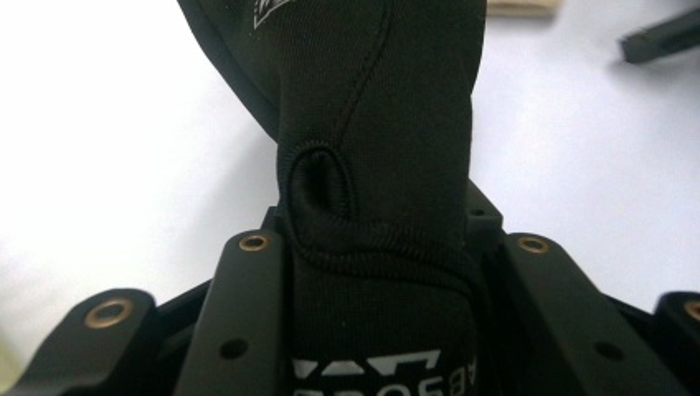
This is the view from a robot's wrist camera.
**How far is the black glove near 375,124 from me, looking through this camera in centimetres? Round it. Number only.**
7

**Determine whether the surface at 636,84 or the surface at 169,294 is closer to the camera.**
surface at 169,294

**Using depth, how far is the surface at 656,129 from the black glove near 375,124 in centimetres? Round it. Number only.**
23

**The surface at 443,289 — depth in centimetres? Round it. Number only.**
7

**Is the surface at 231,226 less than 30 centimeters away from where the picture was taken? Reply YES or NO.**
YES

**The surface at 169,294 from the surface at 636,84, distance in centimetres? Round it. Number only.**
30

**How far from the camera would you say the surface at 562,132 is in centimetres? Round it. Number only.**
21

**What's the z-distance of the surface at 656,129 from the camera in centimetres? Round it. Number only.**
21

